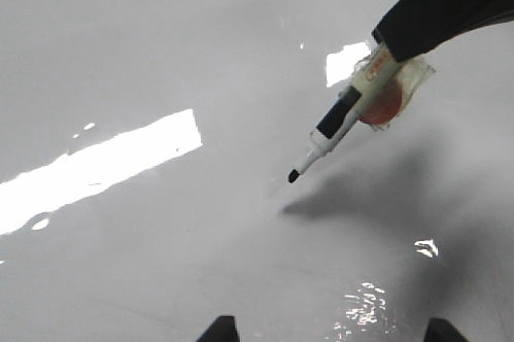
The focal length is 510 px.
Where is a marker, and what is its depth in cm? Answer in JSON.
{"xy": [372, 78], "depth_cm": 25.3}
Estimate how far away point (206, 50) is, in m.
0.310
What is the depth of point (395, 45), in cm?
24.4
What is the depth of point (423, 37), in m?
0.240
